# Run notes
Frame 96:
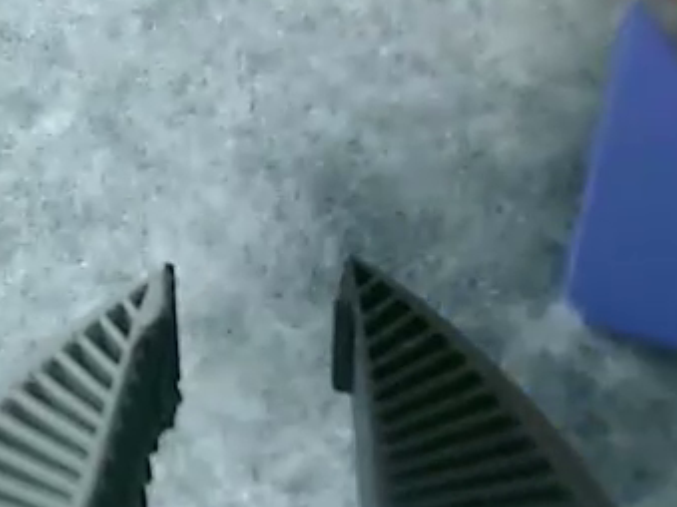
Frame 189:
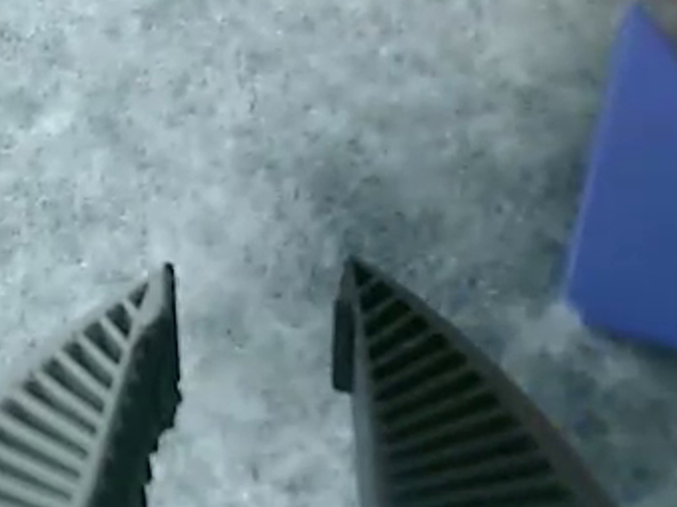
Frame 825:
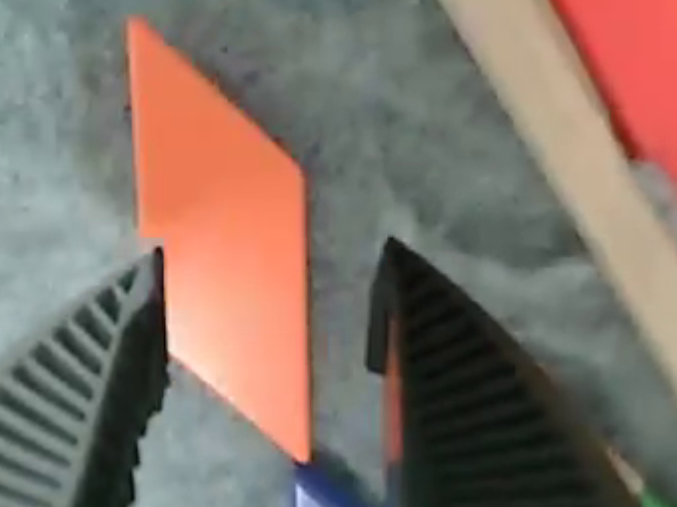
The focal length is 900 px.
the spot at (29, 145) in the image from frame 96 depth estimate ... 0.17 metres
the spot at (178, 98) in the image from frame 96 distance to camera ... 0.16 metres
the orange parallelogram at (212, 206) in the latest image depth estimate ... 0.14 metres
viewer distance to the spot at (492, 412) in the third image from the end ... 0.10 metres
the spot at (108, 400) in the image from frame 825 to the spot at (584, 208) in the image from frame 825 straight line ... 0.08 metres
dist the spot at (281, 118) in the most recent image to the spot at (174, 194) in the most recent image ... 0.02 metres
